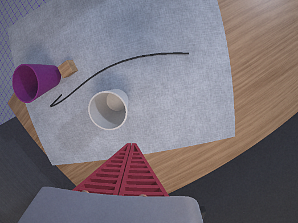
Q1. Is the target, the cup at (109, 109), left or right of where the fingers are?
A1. Left

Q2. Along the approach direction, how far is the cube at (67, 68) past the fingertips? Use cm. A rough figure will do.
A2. 18 cm

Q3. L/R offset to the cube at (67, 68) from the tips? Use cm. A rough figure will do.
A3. Left 16 cm

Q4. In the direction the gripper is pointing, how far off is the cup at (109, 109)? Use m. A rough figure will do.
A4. 0.20 m

